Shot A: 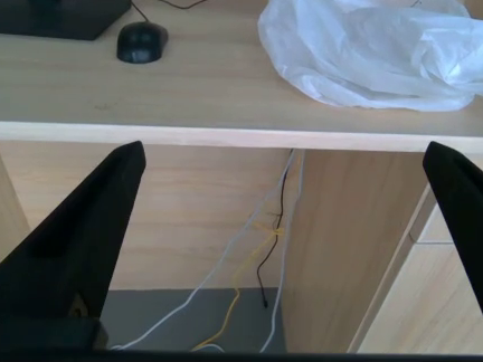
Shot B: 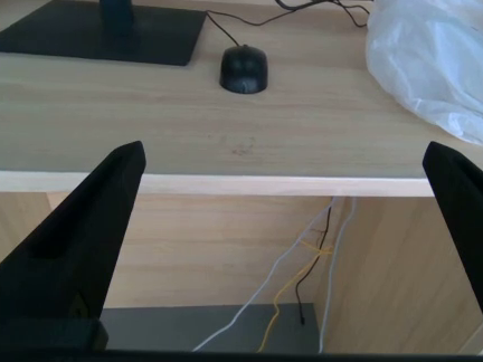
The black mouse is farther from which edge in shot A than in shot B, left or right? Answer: right
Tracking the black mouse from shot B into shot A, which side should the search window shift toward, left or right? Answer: left
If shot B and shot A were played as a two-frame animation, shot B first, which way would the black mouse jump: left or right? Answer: left
